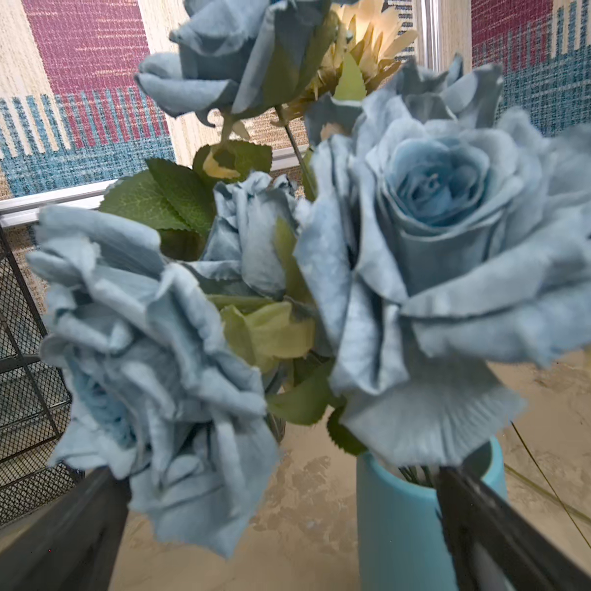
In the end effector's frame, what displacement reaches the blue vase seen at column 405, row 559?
Right by 5.9cm, down by 9.4cm, forward by 2.5cm
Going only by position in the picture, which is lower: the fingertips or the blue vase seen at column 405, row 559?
The blue vase seen at column 405, row 559
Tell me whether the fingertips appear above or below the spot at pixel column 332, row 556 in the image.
Above
